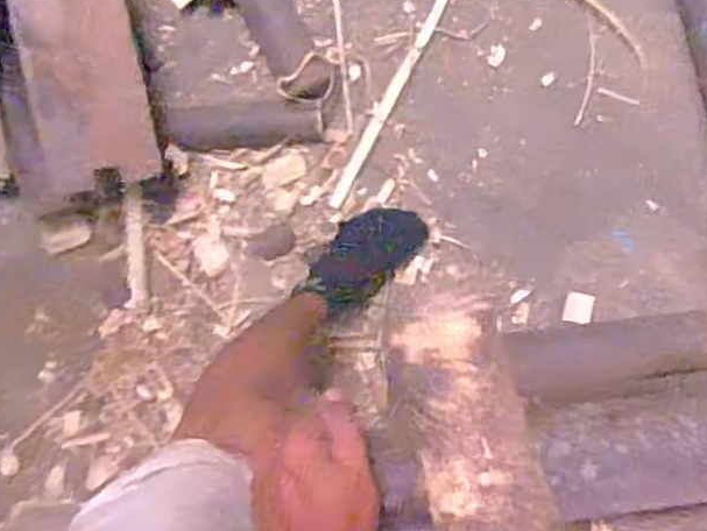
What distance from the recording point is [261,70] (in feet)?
3.744

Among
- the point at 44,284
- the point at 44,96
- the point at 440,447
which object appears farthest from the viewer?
the point at 44,284

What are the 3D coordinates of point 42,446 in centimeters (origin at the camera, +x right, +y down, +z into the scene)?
(-41.8, 24.1, 122.4)

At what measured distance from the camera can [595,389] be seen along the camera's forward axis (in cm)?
113.2

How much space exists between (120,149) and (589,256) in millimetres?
721

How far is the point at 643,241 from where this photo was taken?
114.9 cm

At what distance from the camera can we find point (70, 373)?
121.2 centimetres

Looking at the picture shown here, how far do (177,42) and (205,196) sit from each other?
0.230m

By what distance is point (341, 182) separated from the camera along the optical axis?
1.150m

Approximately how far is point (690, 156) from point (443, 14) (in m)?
0.476

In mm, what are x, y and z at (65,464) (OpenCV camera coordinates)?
(-386, 267, 1224)

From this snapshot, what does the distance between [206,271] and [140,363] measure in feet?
0.521

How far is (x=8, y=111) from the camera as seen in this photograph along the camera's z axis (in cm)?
110.1

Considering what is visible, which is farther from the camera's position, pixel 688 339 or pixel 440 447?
pixel 688 339

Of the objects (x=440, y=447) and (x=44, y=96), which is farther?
(x=44, y=96)

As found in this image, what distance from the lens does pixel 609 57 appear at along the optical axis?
3.592 ft

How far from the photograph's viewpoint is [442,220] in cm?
114.1

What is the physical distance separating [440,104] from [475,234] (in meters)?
0.215

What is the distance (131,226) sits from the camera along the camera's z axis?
3.804 ft

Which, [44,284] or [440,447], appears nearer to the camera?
[440,447]

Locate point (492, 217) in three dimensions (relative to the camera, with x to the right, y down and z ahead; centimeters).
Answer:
(22.4, -7.7, 115.1)

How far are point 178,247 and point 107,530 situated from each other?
57.9 cm

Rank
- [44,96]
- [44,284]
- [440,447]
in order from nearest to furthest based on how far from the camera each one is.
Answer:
[440,447] → [44,96] → [44,284]
